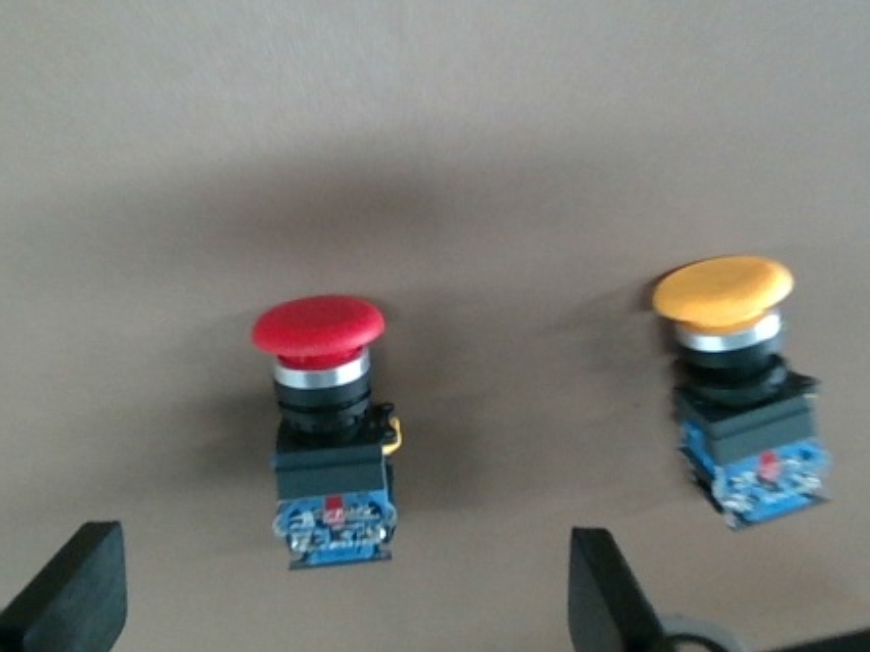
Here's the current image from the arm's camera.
(1) How much should the hand move in the plane normal to the approach direction to point right at the alike orange-capped push button located at x=739, y=382? Answer in a sentence.
Solution: You point straight at the alike orange-capped push button located at x=739, y=382 after moving 11.4 centimetres right and 1.8 centimetres up.
(2) How far should I advance the hand so its fingertips are level with the alike orange-capped push button located at x=739, y=382? Answer in a sentence.
Solution: Depth-wise, along the approach, the alike orange-capped push button located at x=739, y=382 lies in front of the fingers by 6.9 centimetres.
